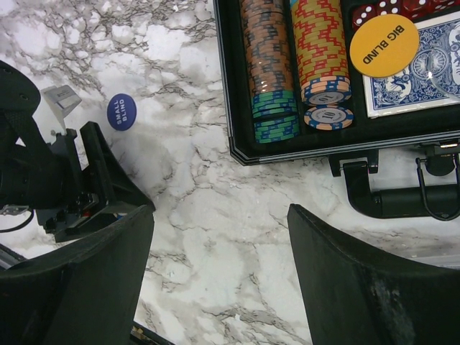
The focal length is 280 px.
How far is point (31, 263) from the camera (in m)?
0.076
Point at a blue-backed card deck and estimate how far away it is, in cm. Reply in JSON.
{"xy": [406, 91], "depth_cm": 21.4}
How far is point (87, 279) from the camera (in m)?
0.081
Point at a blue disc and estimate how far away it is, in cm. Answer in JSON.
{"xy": [122, 111], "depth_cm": 36.1}
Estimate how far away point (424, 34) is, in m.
0.208
